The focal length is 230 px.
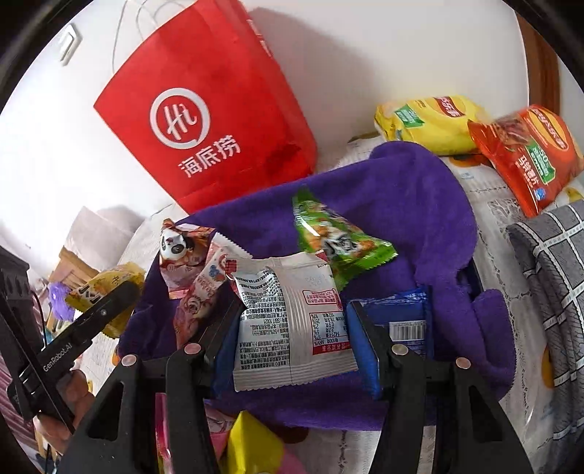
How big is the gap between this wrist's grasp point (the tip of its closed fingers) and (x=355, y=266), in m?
0.05

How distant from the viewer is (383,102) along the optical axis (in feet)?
0.90

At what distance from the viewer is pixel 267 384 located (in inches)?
3.65

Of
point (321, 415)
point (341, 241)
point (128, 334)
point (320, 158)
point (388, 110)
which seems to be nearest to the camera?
point (321, 415)

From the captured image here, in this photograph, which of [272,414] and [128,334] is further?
[128,334]

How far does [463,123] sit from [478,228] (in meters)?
0.14

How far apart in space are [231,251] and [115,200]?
542 millimetres

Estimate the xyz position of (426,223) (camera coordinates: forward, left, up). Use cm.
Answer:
(15.1, -10.0, 1.9)

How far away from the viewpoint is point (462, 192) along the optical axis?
0.419ft

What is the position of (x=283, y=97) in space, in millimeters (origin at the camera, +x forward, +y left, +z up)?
(226, 15, 181)

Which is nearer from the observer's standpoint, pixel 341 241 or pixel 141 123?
pixel 341 241

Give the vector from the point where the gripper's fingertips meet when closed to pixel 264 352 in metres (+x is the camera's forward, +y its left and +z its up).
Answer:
(-0.033, 0.016, -0.012)

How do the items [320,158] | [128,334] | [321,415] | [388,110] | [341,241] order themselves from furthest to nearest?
[320,158] > [388,110] > [128,334] > [341,241] > [321,415]

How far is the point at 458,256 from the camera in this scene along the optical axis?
108 millimetres

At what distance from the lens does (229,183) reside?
0.938 ft

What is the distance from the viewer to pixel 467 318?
0.299 feet

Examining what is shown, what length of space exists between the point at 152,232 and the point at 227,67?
0.39m

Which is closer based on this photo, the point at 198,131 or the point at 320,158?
the point at 198,131

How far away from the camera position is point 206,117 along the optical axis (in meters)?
0.21

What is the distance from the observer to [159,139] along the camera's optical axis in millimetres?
226

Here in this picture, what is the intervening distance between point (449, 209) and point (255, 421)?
0.18 m

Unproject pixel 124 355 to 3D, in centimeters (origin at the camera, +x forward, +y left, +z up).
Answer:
(17.3, 19.1, -11.9)

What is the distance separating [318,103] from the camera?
0.952 feet

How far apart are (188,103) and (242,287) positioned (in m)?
0.22

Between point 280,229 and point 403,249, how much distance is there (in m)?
0.13

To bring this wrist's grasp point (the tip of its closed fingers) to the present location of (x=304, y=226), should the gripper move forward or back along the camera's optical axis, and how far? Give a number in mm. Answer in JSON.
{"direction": "forward", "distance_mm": 26}

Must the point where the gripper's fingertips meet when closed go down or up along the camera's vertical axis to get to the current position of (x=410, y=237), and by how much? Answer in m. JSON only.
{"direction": "up", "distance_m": 0.044}
